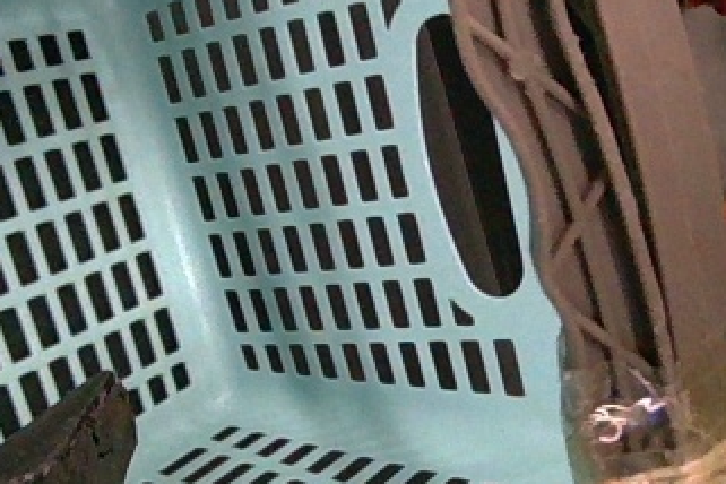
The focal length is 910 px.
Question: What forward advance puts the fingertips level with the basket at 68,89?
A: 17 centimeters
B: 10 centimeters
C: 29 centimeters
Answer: C

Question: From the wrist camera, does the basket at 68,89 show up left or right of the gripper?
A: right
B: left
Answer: B

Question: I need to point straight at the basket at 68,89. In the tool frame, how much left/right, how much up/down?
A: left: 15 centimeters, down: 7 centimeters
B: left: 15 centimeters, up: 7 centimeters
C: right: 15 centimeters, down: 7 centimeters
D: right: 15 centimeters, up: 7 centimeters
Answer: A

